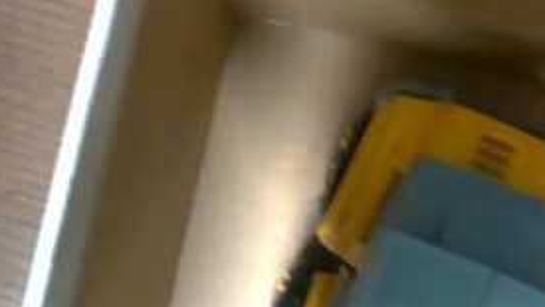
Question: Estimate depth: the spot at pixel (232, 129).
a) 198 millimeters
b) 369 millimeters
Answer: a) 198 millimeters

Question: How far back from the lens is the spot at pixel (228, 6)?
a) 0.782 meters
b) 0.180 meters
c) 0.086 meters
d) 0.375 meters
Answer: b) 0.180 meters

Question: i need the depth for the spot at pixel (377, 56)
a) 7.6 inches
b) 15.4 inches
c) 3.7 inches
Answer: a) 7.6 inches

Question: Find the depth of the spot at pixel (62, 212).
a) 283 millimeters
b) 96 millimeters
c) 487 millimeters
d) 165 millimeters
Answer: b) 96 millimeters

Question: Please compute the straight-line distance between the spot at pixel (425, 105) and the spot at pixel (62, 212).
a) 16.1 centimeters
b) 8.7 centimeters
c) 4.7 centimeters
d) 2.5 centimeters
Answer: b) 8.7 centimeters

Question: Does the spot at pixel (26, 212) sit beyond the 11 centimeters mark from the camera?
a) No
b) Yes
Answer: b) Yes

